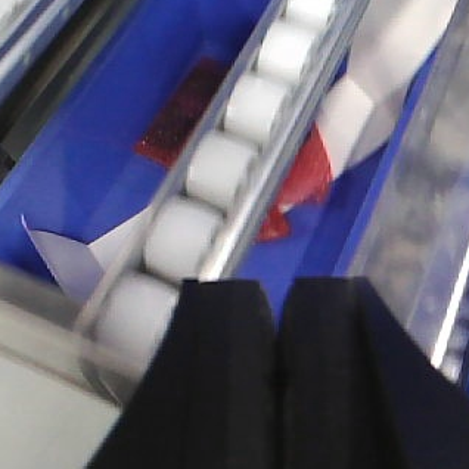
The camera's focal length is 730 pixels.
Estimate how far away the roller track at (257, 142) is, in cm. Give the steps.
Physical span ~ 4.5 cm
Endpoints: (206, 111), (289, 162)
Apparent span = sqrt((289 - 206)**2 + (162 - 111)**2) = 97 px
Depth = focal length * physical span / apparent span = 730 * 4.5 / 97 = 33.9 cm
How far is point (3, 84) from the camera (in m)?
0.342
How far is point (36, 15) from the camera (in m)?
0.344
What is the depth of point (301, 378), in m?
0.095
